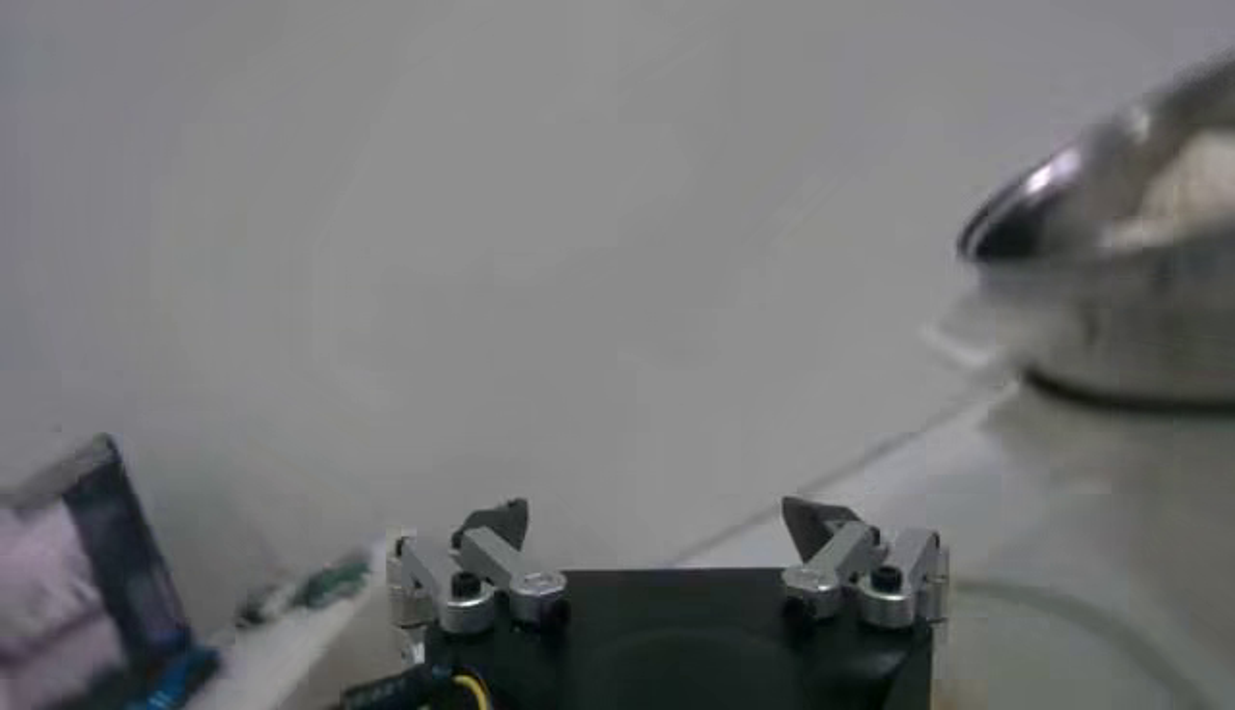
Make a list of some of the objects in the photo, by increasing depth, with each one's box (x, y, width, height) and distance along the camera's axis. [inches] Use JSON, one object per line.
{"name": "silver metal bowl", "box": [959, 56, 276, 349], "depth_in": 8.9}
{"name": "green object", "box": [291, 552, 79, 58], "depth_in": 20.4}

